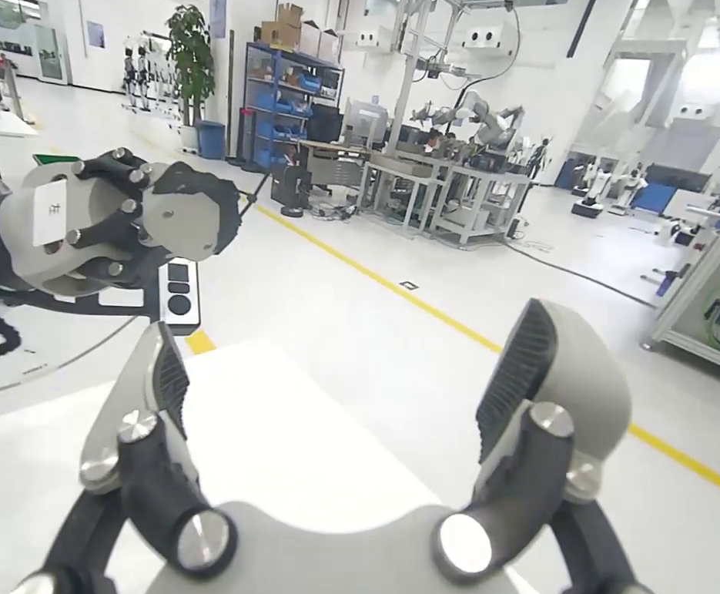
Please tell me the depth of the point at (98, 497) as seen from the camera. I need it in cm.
Roughly 7 cm.

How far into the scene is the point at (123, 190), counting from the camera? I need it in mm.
The camera is 186 mm from the point at (123, 190).

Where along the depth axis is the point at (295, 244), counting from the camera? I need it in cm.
It's about 300 cm away.

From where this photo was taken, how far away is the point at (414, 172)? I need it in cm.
393 cm from the camera.

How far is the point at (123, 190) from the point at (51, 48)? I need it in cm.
Just about 763 cm.

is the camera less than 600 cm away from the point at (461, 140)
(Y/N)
Y

